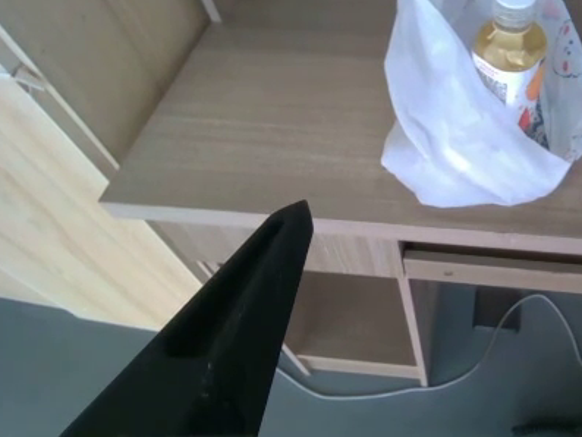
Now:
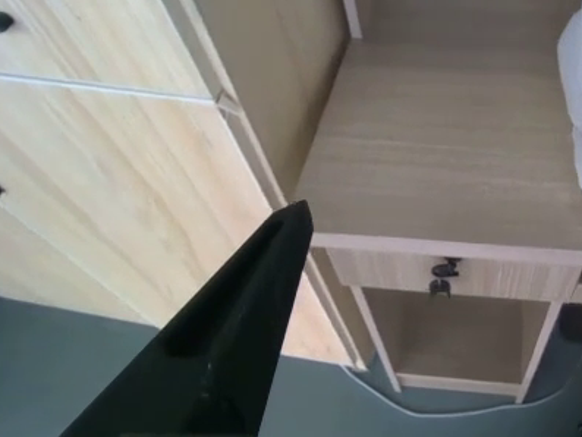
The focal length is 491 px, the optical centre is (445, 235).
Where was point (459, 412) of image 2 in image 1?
[366, 395]
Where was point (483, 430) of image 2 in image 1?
[387, 412]
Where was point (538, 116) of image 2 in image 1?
[371, 96]
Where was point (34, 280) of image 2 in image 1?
out of view
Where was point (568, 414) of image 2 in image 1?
[472, 397]
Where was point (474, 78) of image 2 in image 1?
[319, 61]
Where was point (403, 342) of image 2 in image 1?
[308, 325]
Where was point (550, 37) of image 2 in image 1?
hidden
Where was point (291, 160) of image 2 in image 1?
[131, 138]
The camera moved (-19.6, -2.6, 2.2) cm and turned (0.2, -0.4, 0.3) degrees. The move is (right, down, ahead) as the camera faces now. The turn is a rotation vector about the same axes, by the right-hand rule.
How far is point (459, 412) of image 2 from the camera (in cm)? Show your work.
Same point in image 1: (366, 395)
Lens distortion: small
Without the rotation = (366, 395) rotated by (-0.2, 0.4, -0.3) degrees = (370, 397)
Parallax in x = 370 - 459 = -89 px
Pixels from centre = 370 - 445 = -75 px
Depth = (focal length × move right - pixels from centre × move ahead) / parallax = (491 × (-19.6) - (-75) × 2.2) / (-89) = (-9623.6 - (-165)) / (-89) = -9458.6 / (-89) = 106.3 cm
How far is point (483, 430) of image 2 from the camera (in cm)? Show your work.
Same point in image 1: (387, 412)
Lens distortion: small
Without the rotation = (387, 412) rotated by (-0.2, 0.4, -0.3) degrees = (391, 414)
Parallax in x = 391 - 483 = -92 px
Pixels from centre = 391 - 445 = -54 px
Depth = (focal length × move right - pixels from centre × move ahead) / parallax = (491 × (-19.6) - (-54) × 2.2) / (-92) = (-9623.6 - (-118.8)) / (-92) = -9504.8 / (-92) = 103.3 cm
